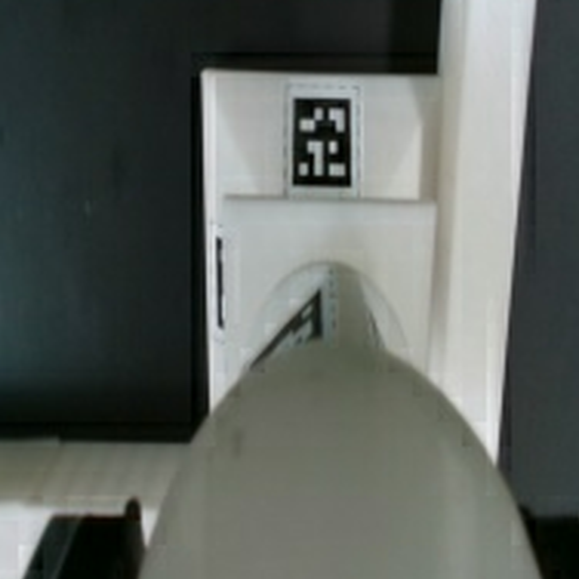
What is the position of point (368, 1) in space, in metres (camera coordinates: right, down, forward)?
(0.029, -0.059, 0.178)

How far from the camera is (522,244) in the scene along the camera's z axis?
0.191 metres

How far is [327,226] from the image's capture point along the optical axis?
0.129 m

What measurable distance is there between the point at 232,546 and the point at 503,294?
12.9 centimetres

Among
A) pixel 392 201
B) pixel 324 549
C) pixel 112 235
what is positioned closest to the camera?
pixel 324 549

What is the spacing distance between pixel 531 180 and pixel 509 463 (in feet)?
0.221

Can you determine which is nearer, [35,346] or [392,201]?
[392,201]

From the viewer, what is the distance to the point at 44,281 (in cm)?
19.7

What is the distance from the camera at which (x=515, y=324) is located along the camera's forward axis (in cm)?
19.6

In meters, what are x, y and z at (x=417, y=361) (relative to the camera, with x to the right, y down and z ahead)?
(0.035, 0.011, 0.134)

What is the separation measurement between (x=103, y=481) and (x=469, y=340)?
141mm

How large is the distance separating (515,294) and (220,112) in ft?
0.402

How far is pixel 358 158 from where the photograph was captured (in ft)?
0.556

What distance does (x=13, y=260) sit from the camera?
0.196 meters

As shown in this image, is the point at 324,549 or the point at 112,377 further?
the point at 112,377

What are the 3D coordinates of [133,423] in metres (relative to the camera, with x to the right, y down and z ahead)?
(-0.066, 0.032, 0.206)

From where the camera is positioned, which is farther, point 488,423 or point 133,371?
point 133,371

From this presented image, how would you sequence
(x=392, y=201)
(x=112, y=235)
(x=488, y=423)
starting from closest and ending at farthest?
(x=392, y=201) < (x=488, y=423) < (x=112, y=235)

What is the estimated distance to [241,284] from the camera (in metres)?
0.132

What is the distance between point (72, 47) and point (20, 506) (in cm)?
9.8

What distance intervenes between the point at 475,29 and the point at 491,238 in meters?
0.038

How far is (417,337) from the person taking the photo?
13.3 centimetres

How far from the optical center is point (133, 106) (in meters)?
0.186
